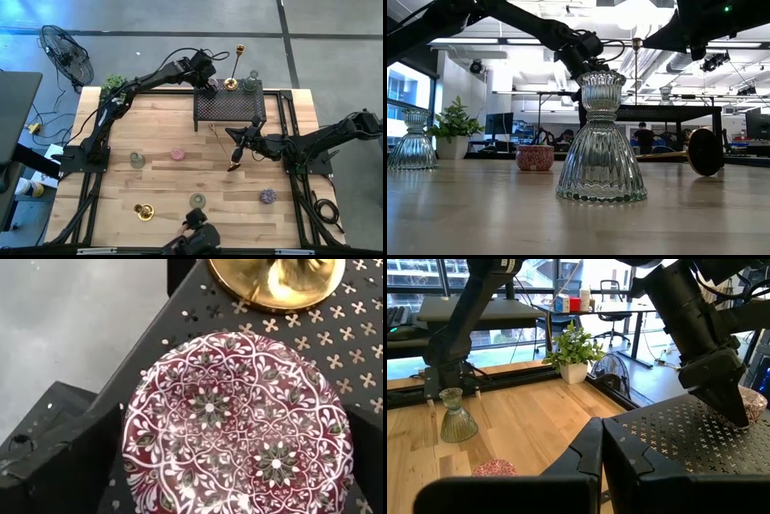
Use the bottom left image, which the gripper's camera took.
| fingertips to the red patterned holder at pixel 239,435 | 0.6 inches. |
